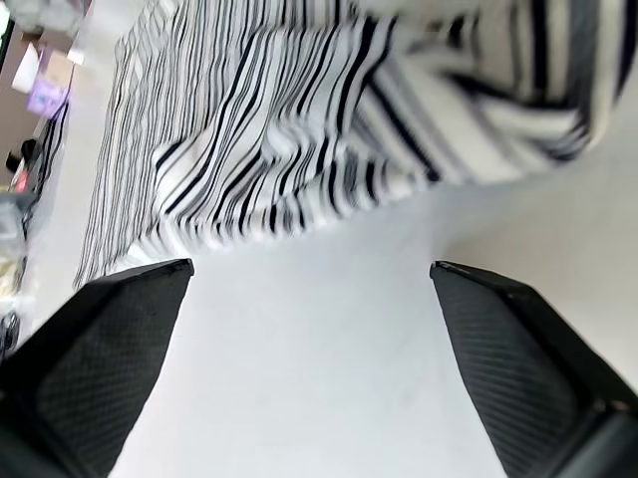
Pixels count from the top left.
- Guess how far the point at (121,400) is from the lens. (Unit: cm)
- Roughly 6 centimeters.
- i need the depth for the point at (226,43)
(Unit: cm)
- About 21 centimeters from the camera.
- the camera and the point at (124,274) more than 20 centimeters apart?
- no
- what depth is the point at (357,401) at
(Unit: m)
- Its depth is about 0.12 meters.
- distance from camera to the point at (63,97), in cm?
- I'd say 71 centimeters.
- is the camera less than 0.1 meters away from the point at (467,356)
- yes
